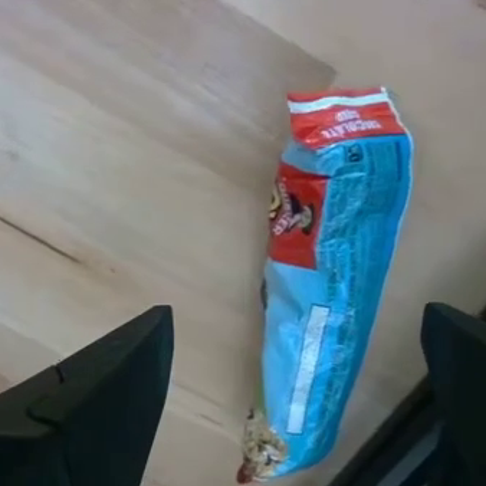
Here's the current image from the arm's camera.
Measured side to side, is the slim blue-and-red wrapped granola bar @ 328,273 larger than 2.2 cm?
yes
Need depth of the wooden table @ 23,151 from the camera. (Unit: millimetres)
145 mm
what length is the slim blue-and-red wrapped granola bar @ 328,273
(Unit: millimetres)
120 mm
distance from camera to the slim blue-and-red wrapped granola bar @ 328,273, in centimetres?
12.9 cm
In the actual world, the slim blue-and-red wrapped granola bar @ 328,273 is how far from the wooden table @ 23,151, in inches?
4.0 in
